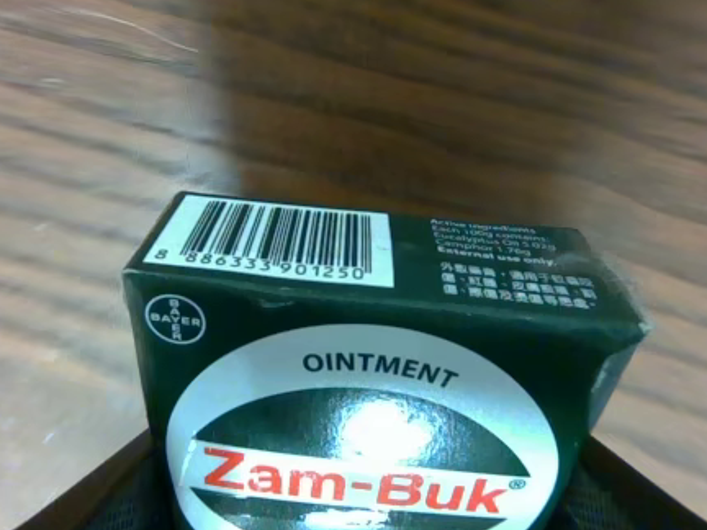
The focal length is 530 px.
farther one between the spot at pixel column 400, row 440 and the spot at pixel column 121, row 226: The spot at pixel column 121, row 226
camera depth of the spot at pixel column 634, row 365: 12.8 cm
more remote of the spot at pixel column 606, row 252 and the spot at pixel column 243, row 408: The spot at pixel column 606, row 252
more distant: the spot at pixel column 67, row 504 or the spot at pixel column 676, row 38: The spot at pixel column 676, row 38
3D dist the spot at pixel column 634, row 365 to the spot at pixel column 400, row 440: 8.5 cm
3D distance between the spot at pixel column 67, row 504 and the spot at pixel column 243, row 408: 2.3 cm
